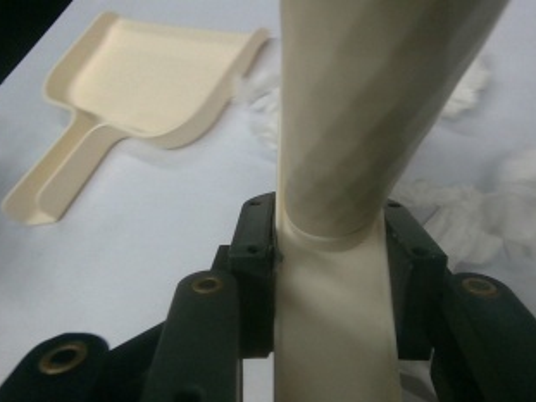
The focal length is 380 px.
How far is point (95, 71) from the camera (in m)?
0.309
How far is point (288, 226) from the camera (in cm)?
9.1
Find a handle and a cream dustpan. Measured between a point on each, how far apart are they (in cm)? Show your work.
Handle: pixel (38, 199), depth ≈ 23.0 cm
Cream dustpan: pixel (140, 80), depth ≈ 28.0 cm
Offset across the image ≈ 10.1 cm
Depth offset = 28.0 - 23.0 = 5.0 cm
Total distance = √(offset across the image² + depth offset²) = √(10.1² + 5.0²) = 11.3 cm
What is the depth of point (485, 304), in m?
0.067
